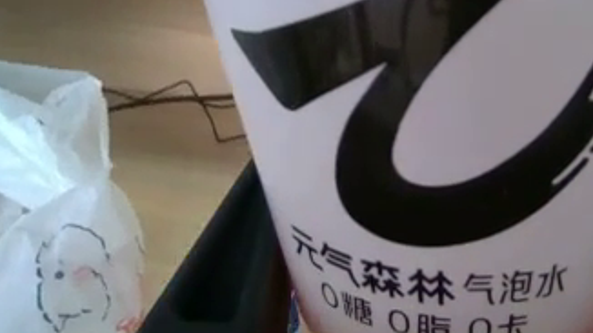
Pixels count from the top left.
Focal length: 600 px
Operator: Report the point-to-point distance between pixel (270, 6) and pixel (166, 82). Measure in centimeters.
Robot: 69
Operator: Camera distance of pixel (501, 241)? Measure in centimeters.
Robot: 7
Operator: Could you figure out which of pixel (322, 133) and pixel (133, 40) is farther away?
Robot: pixel (133, 40)
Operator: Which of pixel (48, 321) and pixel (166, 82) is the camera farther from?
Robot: pixel (166, 82)
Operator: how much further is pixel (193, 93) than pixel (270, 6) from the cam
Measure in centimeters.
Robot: 65
